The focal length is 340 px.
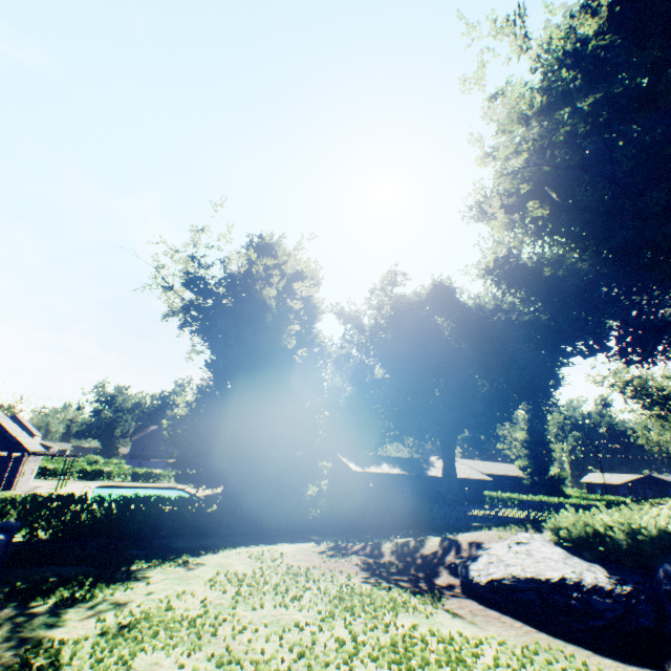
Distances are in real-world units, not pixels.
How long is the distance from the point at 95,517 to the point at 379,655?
16200mm

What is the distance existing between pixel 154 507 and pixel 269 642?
44.3 ft

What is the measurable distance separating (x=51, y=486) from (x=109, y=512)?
96.1ft

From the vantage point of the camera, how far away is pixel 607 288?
18.1 m

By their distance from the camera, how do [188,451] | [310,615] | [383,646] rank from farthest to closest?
[188,451] > [310,615] > [383,646]

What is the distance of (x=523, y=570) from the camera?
7.60 m

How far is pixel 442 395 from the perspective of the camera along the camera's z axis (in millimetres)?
37656

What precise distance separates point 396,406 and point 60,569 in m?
33.3

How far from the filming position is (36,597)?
20.6 feet

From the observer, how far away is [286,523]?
20016 mm

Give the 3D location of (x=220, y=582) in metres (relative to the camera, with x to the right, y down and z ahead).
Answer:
(-2.67, 5.75, 7.81)

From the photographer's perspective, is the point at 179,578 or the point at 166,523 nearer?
the point at 179,578

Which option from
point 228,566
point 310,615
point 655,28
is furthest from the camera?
point 655,28

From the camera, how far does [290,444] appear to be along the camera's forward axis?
2762 cm

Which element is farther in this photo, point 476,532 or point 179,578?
point 476,532

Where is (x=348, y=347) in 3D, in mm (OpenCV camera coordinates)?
(1694, 1559, 43375)

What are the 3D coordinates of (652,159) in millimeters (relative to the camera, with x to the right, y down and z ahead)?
(16454, -9111, 17406)

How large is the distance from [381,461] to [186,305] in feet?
109

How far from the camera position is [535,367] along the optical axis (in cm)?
2950

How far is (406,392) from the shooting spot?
4128 cm

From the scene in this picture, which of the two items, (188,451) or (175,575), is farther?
(188,451)

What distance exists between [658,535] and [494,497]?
4890cm

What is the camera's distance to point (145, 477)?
5066 cm
